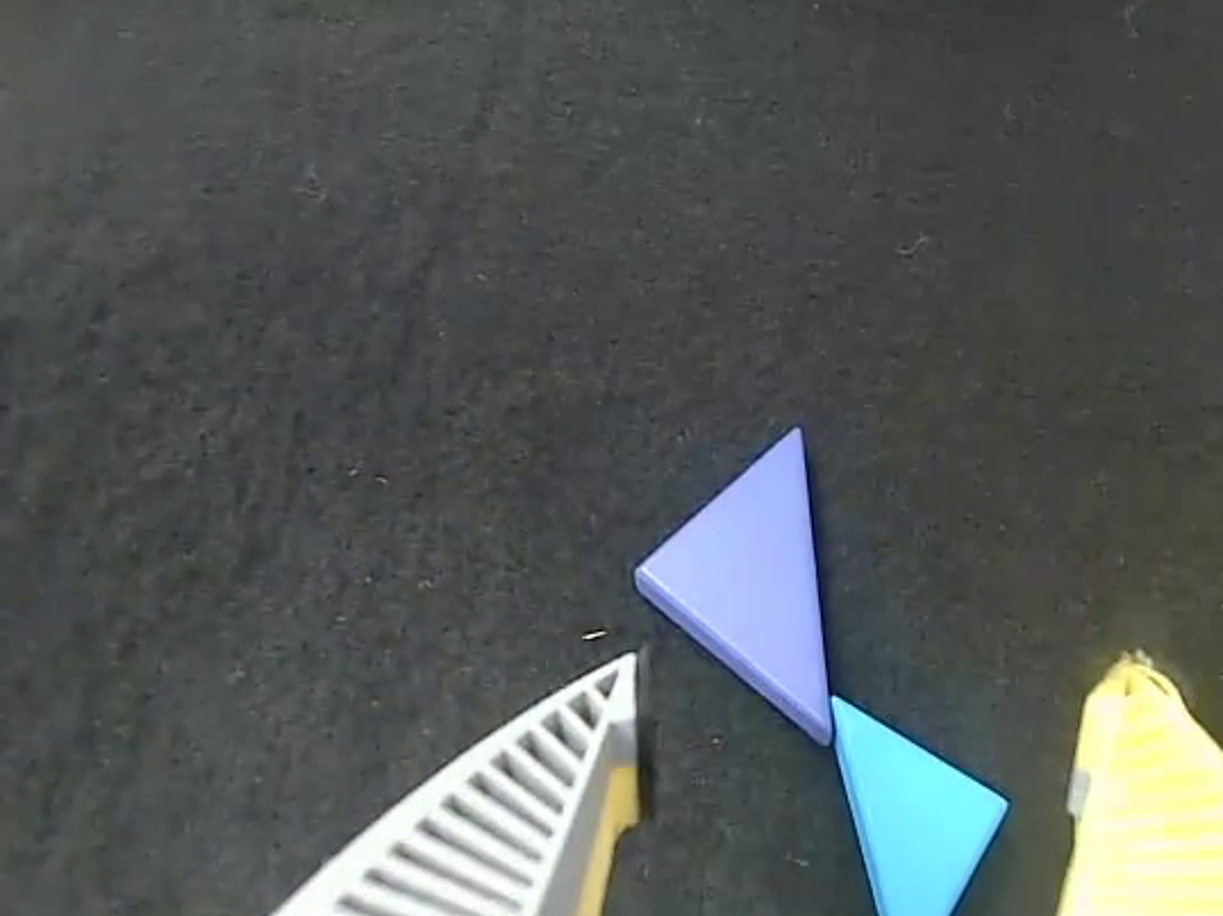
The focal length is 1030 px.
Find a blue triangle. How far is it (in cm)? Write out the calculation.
Location: (914, 830)
Edge pixels: (859, 848), (1009, 808)
Apparent size = √((1009 − 859)² + (848 − 808)²) = 155 px
Physical size ≈ 2.6 cm
Distance from the camera = focal length × physical size ÷ apparent size = 1030 × 2.6 ÷ 155 = 17.3 cm
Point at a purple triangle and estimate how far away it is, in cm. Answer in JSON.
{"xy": [762, 587], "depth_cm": 19.5}
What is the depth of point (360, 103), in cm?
28.0
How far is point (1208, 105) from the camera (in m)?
0.270
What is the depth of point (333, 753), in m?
0.187
